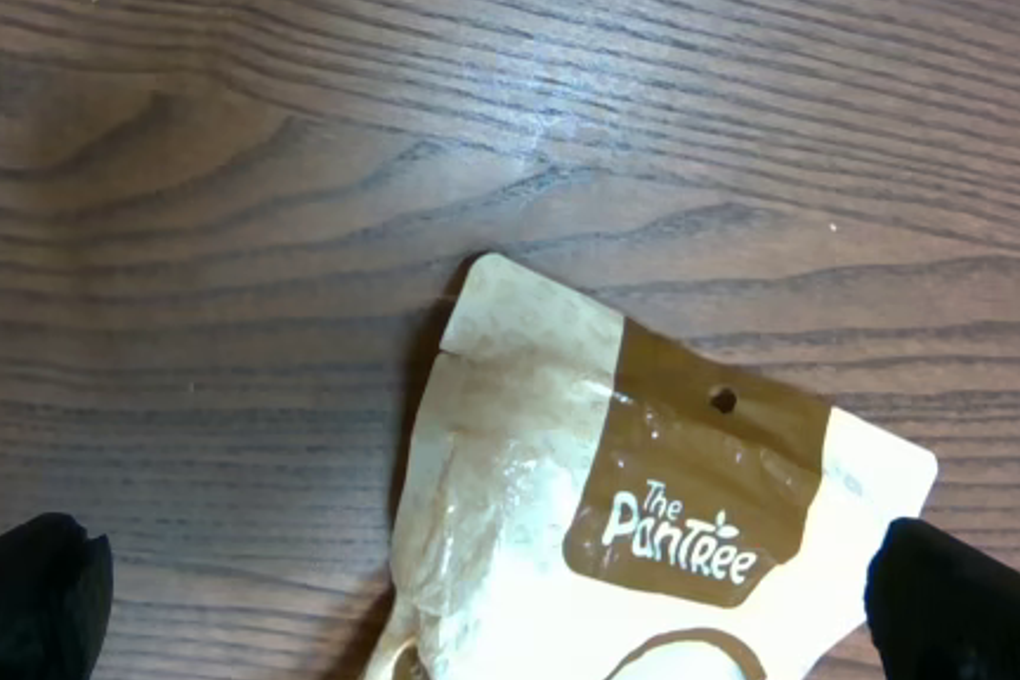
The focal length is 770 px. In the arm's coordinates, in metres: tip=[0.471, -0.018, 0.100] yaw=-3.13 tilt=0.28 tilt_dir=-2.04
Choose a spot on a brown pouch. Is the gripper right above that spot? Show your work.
Brown pouch: at (650, 501)
Going straight down, the gripper lands at: (401, 335)
Error right in the picture ≈ 0.060 m
Error up in the picture ≈ -0.037 m
Picture right, in the arm's axes = (cos(yaw), sin(yaw)) = (cos(-3.13), sin(-3.13)) = (-1.000, -0.012)
Picture up, in the arm's axes = (-sin(yaw), cos(yaw)) = (0.012, -1.000)
Move = error right * picture right + error up * picture up = 0.060 * (-1.000, -0.012) + (-0.037) * (0.012, -1.000) = (-0.060, 0.036) m
Goal = tip + move = (0.471, -0.018) + (-0.060, 0.036) = (0.411, 0.018) m
Length of the move = sqrt((-0.060)^2 + 0.036^2) = 0.070 m
Lined up (within 0.02 m)? 0.070 >= 0.02, so no
